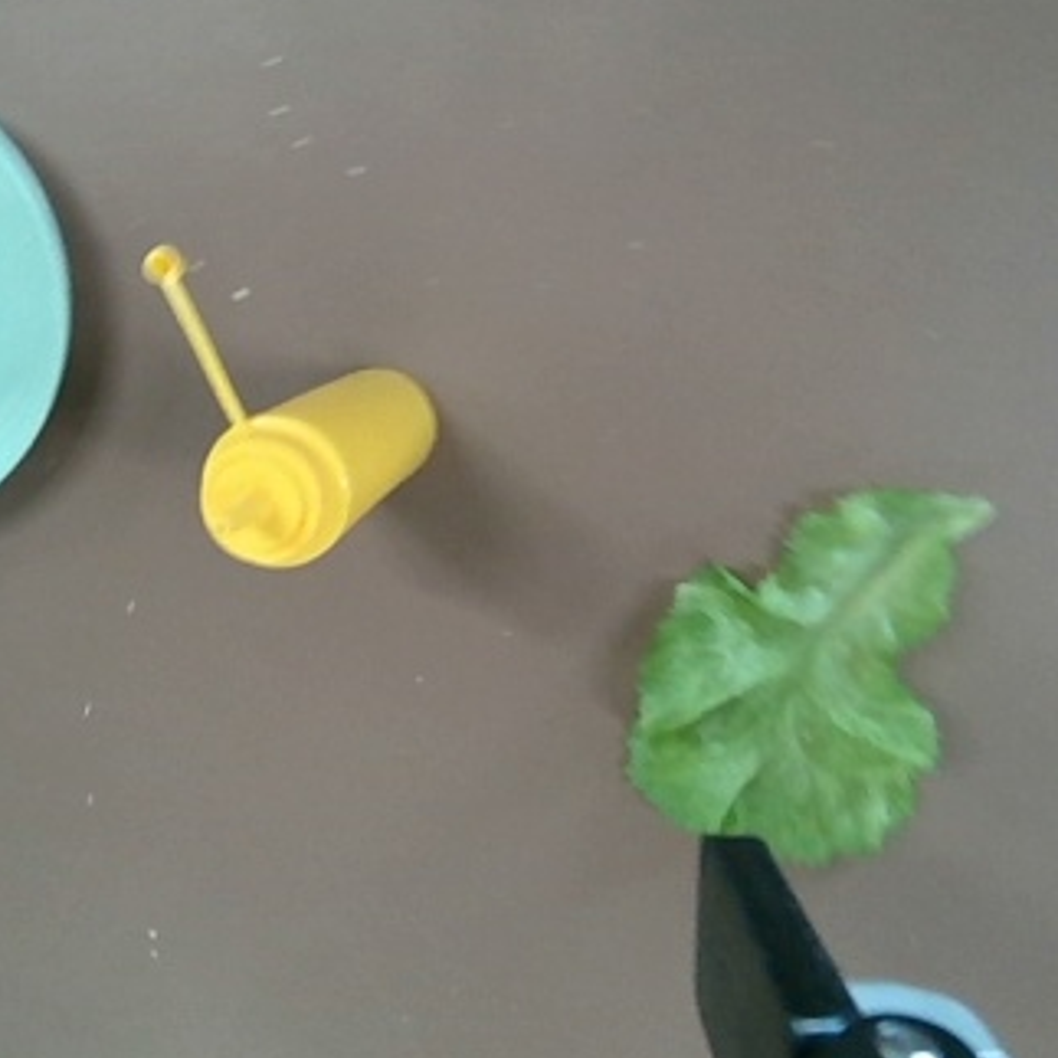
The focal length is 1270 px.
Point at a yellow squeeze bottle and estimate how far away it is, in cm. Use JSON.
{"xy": [299, 470], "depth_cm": 37.4}
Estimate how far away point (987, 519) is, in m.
0.469
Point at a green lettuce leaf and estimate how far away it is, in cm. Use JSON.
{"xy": [781, 732], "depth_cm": 48.7}
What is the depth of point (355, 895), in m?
0.548
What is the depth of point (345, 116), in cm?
51.0
